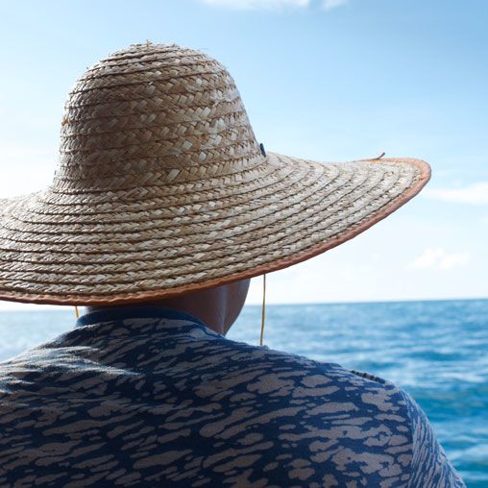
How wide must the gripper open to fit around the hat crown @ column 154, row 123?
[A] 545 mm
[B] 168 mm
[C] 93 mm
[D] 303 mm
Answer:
B
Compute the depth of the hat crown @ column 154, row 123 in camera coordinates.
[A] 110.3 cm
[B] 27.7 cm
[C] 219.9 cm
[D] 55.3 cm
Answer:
A
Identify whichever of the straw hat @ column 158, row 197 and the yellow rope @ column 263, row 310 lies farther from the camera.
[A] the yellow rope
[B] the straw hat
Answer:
A
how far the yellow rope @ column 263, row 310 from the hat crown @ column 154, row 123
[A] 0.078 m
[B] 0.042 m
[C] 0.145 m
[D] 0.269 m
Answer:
D
